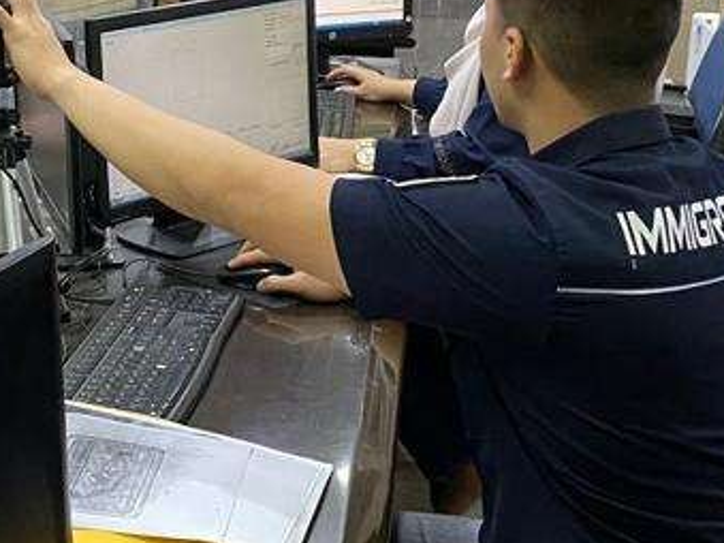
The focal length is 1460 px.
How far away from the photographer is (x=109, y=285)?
2.17 metres

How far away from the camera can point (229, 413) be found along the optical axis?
1732mm

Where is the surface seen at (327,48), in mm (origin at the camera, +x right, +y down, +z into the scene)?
(-86, -565, 3700)

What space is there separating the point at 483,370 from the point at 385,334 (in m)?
0.44

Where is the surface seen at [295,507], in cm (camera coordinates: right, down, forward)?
(-7, 24, 151)

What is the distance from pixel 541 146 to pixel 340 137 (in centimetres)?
143

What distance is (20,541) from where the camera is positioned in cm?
114

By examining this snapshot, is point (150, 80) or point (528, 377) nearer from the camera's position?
point (528, 377)

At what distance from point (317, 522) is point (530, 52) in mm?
533

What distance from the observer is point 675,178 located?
60.2 inches

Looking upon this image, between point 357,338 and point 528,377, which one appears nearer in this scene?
point 528,377

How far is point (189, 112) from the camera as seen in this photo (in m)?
2.29

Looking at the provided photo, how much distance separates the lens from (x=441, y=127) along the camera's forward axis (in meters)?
2.81

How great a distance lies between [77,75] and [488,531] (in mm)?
712

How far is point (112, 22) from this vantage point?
210 cm

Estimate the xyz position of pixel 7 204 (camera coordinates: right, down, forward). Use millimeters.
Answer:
(-488, -91, 1977)

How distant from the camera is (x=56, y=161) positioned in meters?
2.23

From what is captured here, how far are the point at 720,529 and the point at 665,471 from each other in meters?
0.09

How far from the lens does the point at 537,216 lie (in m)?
1.46

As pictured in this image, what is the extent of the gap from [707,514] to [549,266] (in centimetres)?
32
